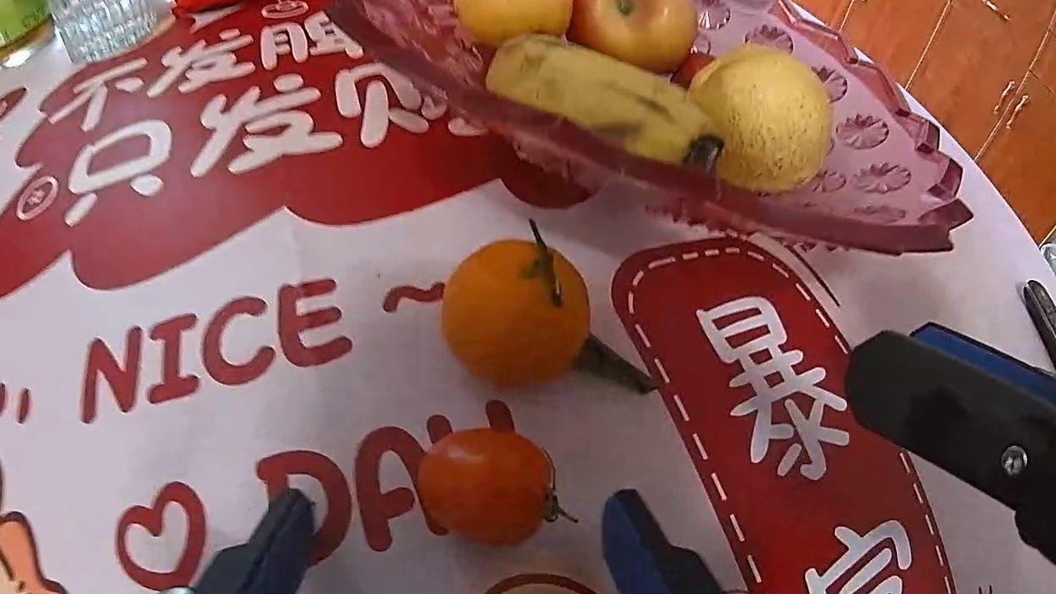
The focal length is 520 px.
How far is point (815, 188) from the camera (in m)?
0.17
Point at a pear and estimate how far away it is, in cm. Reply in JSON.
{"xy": [768, 120], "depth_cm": 15.0}
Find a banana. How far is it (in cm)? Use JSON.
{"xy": [592, 96], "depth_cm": 11.6}
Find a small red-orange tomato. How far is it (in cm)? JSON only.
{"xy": [484, 488], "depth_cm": 11.1}
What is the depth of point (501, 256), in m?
0.13
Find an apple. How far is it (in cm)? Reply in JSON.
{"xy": [632, 16], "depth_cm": 18.9}
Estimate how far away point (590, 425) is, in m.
0.14
